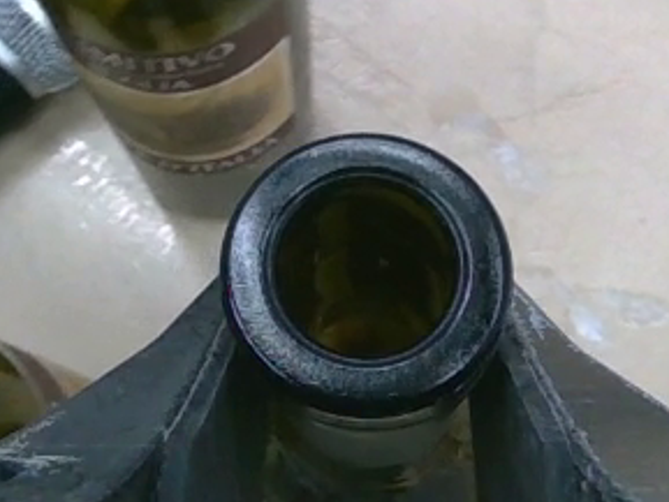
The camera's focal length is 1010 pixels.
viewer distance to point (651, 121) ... 423 mm.
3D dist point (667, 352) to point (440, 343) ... 328 mm.
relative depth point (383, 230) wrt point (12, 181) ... -305 mm.
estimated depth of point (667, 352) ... 401 mm.
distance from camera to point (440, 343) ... 98 mm.
